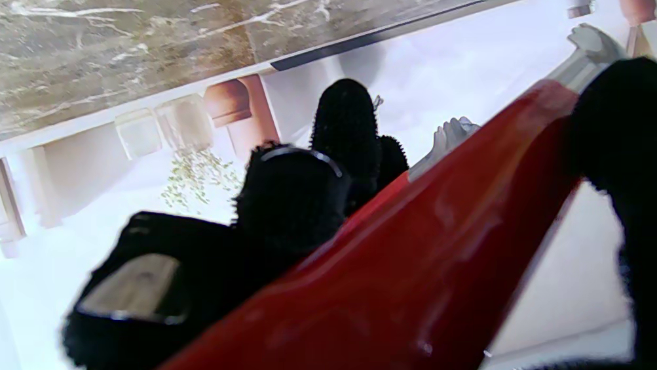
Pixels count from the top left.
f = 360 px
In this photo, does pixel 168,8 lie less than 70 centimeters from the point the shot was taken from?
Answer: Yes.
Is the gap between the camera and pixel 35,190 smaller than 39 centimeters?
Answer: No.
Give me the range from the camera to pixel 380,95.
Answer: 68.1 centimeters.
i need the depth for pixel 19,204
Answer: 68.9 centimeters.
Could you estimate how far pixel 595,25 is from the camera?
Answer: 68.0 centimeters.
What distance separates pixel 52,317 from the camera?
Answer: 70.1 centimeters.
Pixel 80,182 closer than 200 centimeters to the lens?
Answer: Yes.
